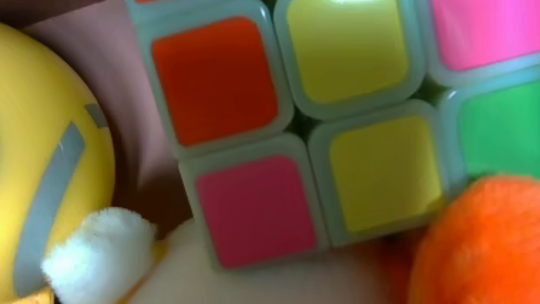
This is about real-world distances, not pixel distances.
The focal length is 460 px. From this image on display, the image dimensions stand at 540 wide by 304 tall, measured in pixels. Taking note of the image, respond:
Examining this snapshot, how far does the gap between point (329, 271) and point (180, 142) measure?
30 millimetres

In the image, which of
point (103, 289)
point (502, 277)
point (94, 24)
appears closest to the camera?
point (502, 277)

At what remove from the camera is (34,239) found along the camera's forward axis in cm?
8.2

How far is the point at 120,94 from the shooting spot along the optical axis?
12.0 cm

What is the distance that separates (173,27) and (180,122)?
0.040 ft

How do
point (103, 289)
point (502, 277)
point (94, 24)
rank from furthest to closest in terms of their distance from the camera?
point (94, 24), point (103, 289), point (502, 277)

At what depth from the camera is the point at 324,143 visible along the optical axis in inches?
2.49

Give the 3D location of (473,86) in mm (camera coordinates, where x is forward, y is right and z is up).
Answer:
(62, 27, 9)

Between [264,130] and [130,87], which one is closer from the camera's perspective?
[264,130]

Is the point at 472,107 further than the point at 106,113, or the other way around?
the point at 106,113

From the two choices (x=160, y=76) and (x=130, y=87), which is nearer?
(x=160, y=76)

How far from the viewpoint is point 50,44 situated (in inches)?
4.69

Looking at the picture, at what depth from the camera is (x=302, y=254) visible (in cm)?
7.0

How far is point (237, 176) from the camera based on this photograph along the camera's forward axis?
2.56 inches

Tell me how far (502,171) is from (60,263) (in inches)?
2.88

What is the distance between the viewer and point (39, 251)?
82 mm

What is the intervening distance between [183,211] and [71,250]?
0.045m

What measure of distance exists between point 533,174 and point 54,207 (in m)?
0.079

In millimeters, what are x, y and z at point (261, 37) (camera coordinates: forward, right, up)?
(61, -1, 15)

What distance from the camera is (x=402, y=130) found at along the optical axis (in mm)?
62

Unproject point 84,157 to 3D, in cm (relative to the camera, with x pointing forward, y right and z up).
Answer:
(8.8, -3.5, -0.1)

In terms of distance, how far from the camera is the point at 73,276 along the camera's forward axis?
8.0 cm

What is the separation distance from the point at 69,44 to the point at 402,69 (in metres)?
0.090
